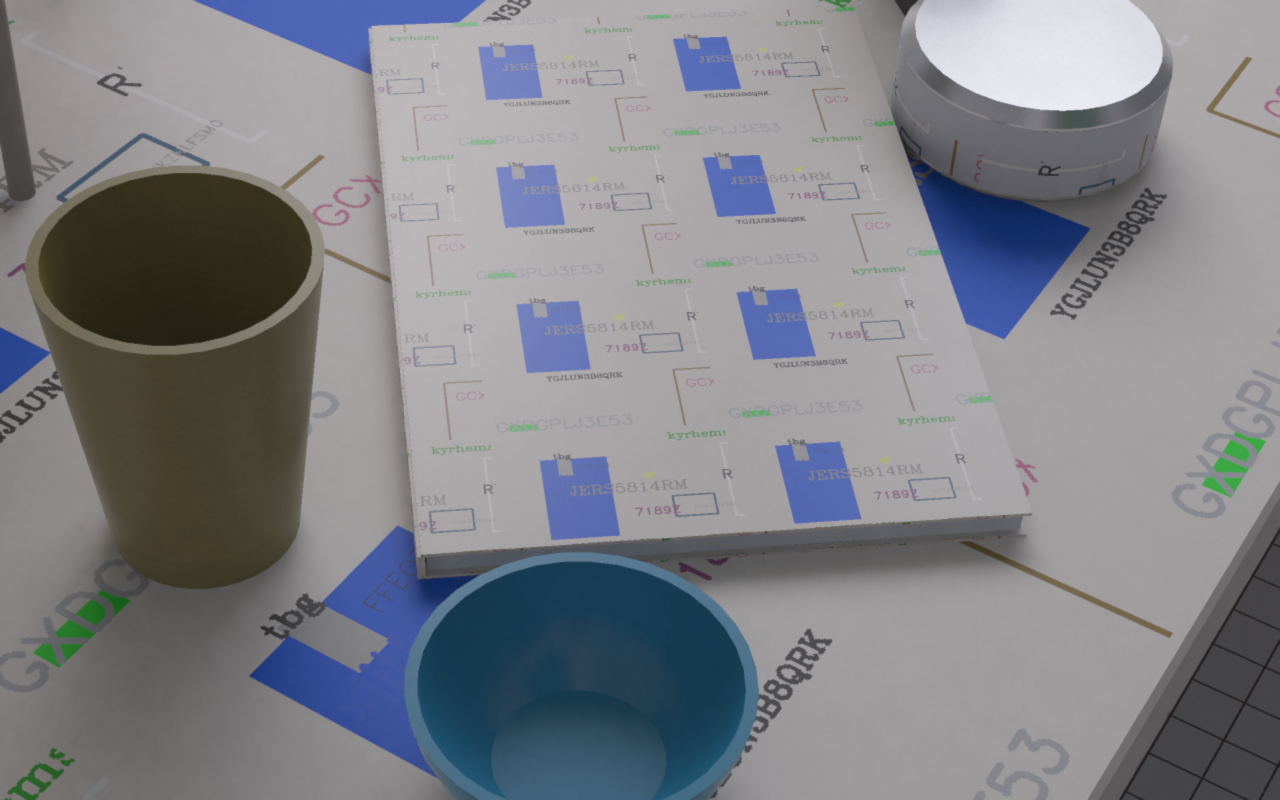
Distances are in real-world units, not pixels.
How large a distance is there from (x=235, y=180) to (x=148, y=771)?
144mm

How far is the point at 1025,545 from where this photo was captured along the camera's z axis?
63.1 cm

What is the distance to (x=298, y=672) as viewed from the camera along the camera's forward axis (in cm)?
58.8

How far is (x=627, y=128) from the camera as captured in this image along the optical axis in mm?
742

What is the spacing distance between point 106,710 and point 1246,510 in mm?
304

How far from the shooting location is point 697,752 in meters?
0.563

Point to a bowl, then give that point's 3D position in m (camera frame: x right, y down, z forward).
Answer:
(580, 684), at (-0.015, 0.070, 0.583)

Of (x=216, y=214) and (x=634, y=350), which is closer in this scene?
(x=216, y=214)

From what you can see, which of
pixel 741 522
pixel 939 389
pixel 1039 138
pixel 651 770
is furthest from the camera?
pixel 1039 138

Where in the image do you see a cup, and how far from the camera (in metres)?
[190, 410], 0.554 metres

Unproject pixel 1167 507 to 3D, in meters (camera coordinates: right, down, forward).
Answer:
(0.142, 0.029, 0.644)

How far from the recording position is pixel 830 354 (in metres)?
0.669

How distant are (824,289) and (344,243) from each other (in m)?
0.143

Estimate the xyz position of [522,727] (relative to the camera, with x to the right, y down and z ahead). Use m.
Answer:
(-0.028, 0.079, 0.574)

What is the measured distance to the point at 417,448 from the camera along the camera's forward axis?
0.634 m

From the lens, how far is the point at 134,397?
55.0cm

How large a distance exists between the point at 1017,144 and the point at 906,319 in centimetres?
7.6

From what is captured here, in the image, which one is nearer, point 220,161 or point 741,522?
point 741,522

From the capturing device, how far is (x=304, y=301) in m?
0.554
